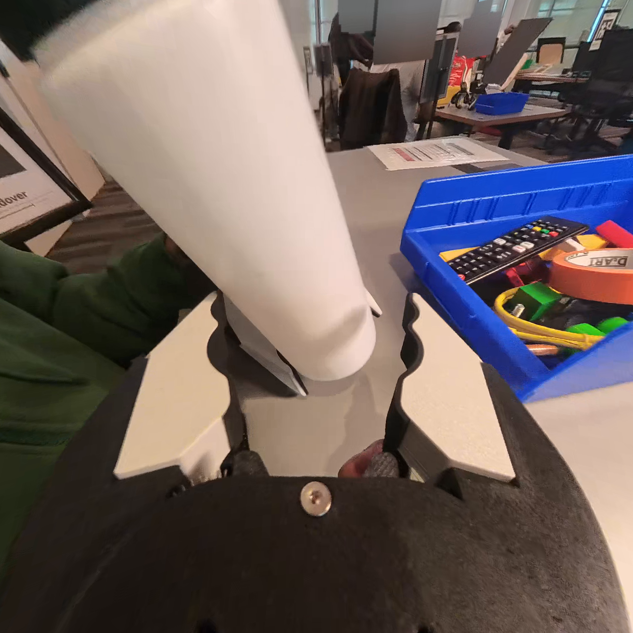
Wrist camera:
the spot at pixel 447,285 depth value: 24cm
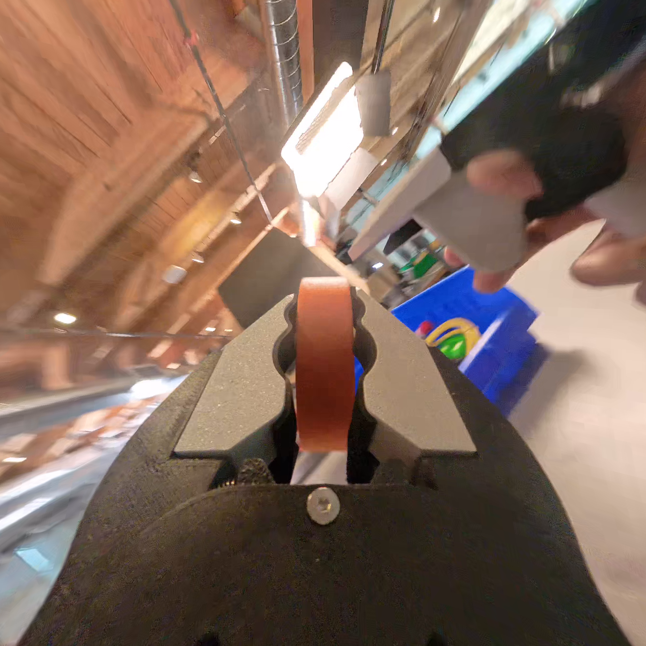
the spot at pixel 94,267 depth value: 300cm
